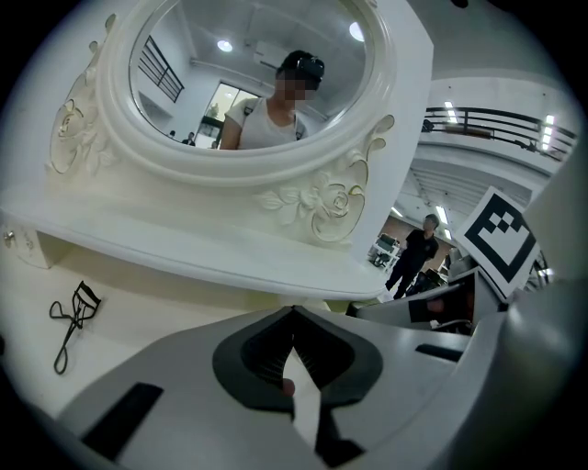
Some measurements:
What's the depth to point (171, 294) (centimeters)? 14.7 centimeters.
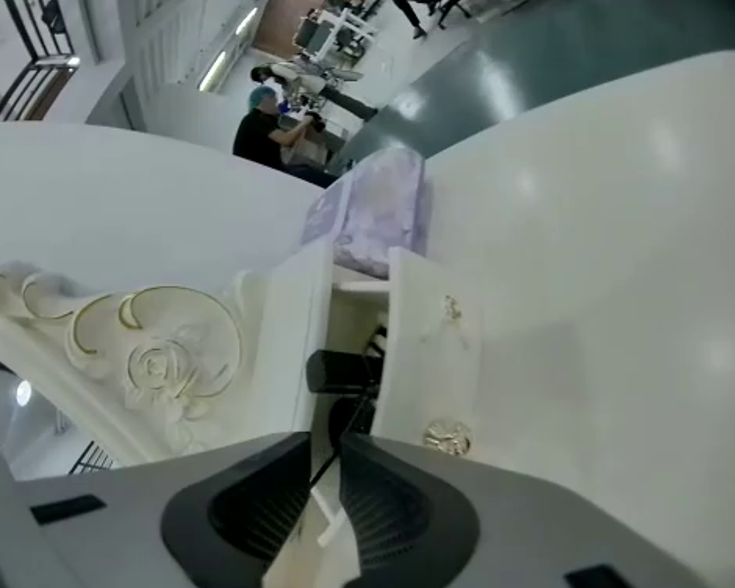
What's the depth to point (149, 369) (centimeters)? 15.4 centimeters.
